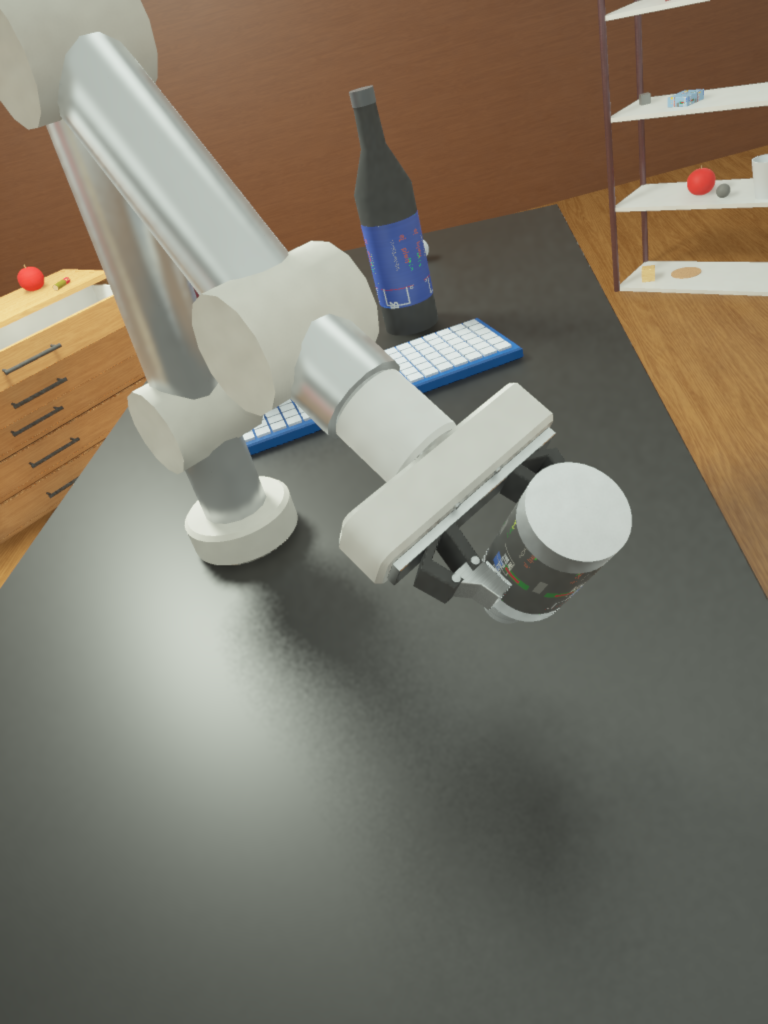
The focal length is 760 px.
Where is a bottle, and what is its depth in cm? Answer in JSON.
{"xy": [391, 226], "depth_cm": 96.2}
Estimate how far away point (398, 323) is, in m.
1.039
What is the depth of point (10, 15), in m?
0.429
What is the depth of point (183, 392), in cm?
61.0
